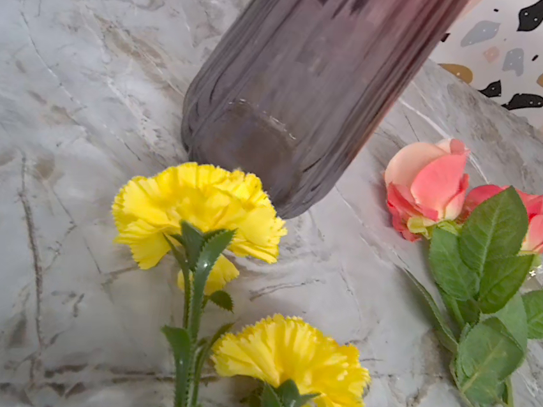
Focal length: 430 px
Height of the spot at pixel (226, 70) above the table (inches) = 2.4
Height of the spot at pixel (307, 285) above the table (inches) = 0.0
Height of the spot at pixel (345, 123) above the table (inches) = 3.1
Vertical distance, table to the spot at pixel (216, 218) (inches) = 1.9
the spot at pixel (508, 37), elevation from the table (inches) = 1.7
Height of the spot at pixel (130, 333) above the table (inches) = 0.0
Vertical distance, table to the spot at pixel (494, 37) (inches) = 1.4
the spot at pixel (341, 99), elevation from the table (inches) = 3.4
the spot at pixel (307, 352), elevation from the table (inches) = 2.1
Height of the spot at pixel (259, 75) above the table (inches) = 2.9
